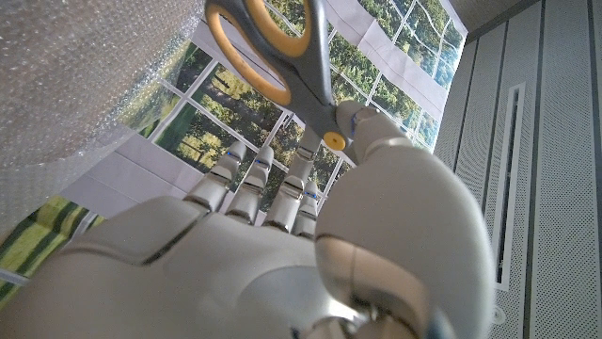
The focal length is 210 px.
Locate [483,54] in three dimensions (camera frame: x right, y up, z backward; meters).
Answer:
(1.447, 0.920, -1.701)

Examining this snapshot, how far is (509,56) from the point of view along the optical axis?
1495 millimetres

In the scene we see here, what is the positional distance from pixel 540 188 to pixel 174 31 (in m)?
1.576

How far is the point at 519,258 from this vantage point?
0.970 meters

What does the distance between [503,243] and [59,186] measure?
156.7 cm

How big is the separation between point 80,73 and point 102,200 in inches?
8.05

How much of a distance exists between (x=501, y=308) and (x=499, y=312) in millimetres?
20

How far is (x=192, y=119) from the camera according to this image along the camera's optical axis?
47.0 centimetres

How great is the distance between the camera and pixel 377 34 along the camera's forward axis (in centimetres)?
72.3

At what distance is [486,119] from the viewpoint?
1.404 meters

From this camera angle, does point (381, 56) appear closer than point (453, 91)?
Yes

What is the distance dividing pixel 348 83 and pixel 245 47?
30.8 centimetres

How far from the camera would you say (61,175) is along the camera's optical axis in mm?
308

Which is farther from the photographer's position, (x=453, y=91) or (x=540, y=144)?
(x=453, y=91)

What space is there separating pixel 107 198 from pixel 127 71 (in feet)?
0.718

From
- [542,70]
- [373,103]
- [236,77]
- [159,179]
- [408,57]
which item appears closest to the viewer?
[159,179]

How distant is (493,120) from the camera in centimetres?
136.7

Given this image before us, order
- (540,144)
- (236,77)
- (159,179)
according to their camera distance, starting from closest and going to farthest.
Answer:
(159,179) → (236,77) → (540,144)

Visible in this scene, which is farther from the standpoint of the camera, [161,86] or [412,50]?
[412,50]

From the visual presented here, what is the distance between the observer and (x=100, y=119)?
372 millimetres

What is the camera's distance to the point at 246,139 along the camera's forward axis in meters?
0.517

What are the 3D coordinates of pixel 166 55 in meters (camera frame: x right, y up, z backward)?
(-0.301, 0.242, -0.452)

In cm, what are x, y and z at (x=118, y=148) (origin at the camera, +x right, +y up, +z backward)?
(-36.0, 5.0, -40.2)
